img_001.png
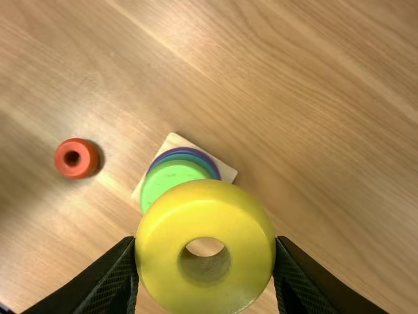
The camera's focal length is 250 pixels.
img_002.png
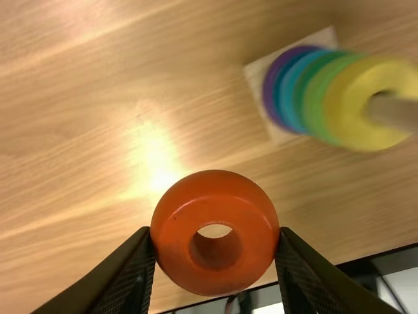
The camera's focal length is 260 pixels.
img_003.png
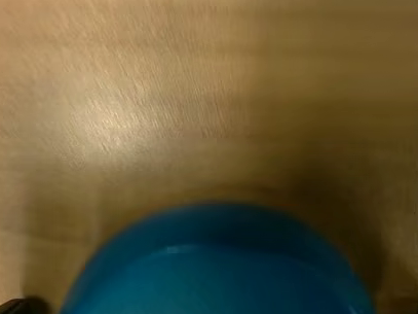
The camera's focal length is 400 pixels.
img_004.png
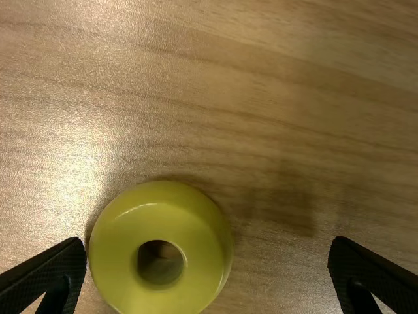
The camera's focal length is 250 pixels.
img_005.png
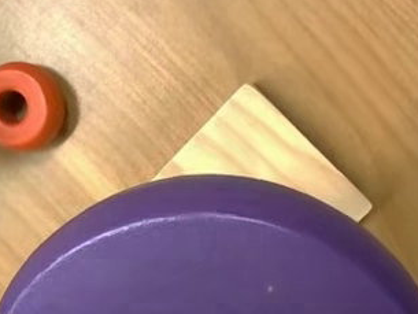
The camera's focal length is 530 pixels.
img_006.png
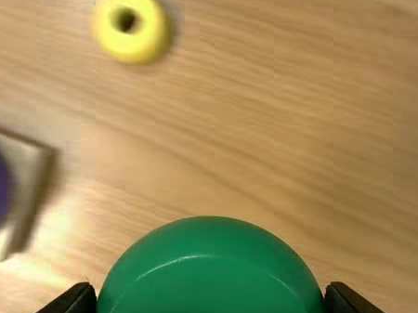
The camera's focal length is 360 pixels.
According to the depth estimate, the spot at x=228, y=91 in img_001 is 28.8 cm from the camera.
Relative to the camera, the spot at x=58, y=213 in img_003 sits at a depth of 8.7 cm.
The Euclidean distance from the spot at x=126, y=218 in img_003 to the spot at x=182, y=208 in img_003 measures 1.4 cm.
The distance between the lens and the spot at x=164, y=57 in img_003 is 7.8 cm.
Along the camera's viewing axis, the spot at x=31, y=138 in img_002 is 27.0 cm out.
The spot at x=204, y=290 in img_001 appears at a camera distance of 8.1 cm.
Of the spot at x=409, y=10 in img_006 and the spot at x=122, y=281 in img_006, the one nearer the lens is the spot at x=122, y=281 in img_006.
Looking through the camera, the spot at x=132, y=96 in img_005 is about 27.2 cm away.
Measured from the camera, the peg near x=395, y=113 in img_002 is 11.0 cm away.
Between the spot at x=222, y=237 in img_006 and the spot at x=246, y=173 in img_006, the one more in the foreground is the spot at x=222, y=237 in img_006.
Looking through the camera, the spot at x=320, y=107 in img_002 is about 14.3 cm away.
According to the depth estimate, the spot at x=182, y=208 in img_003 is 8.1 cm from the camera.
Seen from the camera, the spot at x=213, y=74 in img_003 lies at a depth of 7.9 cm.
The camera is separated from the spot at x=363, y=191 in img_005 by 26.6 cm.
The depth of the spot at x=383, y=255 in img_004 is 10.2 cm.
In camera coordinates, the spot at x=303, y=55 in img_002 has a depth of 19.0 cm.
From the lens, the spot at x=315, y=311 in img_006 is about 8.0 cm away.
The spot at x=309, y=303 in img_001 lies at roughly 6.4 cm from the camera.
